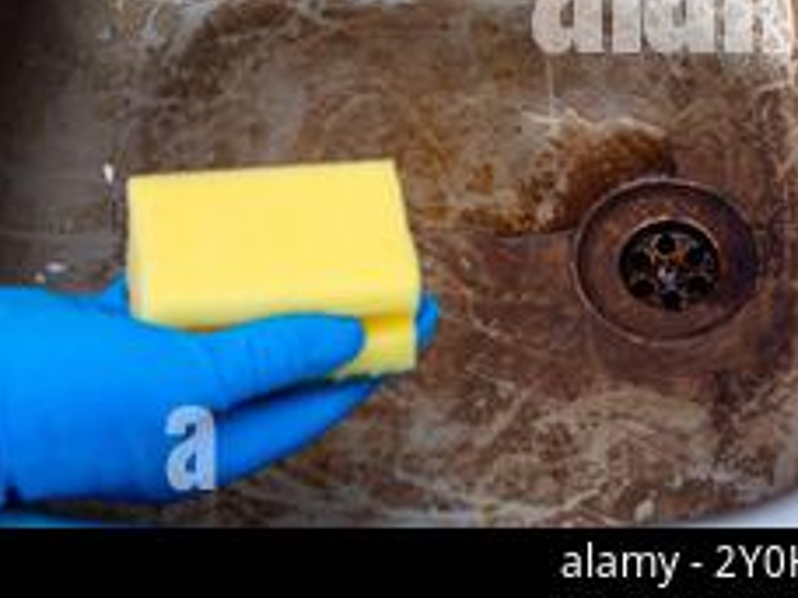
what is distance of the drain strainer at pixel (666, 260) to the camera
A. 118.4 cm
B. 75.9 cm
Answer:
A
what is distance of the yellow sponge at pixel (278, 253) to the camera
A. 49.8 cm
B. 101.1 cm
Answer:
B
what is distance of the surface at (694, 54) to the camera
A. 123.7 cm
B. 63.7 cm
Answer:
A
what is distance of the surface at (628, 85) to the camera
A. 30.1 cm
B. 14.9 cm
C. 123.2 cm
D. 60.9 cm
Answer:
C
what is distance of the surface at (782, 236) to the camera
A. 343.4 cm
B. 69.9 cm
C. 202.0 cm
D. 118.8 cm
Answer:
D
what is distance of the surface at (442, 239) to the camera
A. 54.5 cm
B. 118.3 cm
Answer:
B
